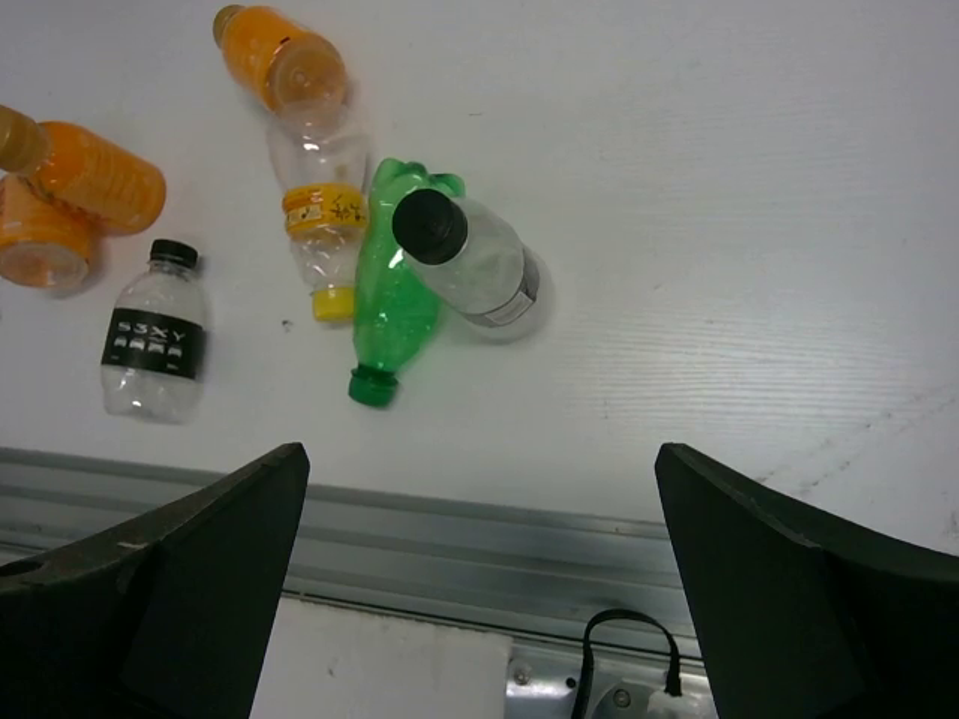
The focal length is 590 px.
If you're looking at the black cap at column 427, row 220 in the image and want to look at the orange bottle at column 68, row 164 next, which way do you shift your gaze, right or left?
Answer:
left
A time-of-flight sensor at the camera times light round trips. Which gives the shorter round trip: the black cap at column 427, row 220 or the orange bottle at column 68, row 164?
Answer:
the black cap
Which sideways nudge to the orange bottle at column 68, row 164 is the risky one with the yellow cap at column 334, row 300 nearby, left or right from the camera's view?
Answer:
right
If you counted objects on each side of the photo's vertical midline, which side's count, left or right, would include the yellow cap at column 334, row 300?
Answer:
left
